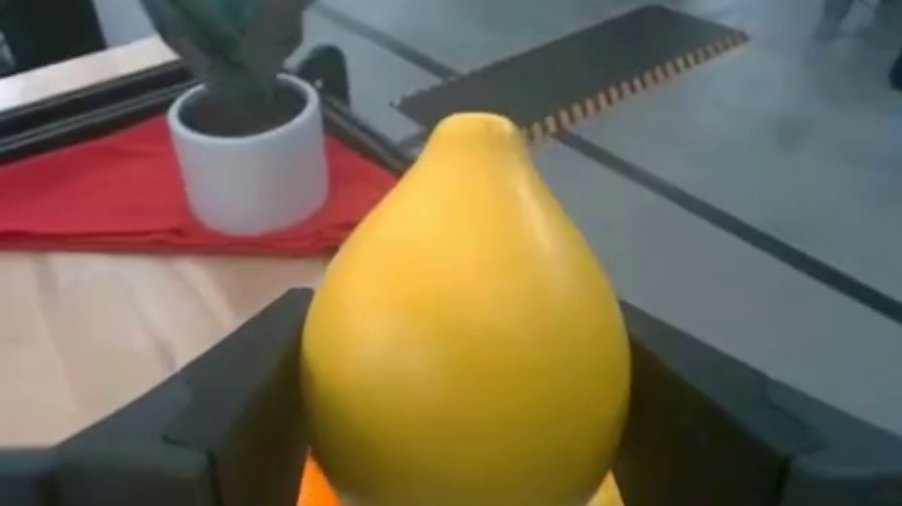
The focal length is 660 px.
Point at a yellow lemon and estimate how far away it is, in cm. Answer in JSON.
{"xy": [463, 349], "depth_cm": 7.4}
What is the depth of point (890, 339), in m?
1.40
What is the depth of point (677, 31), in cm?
267.6
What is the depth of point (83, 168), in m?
0.50
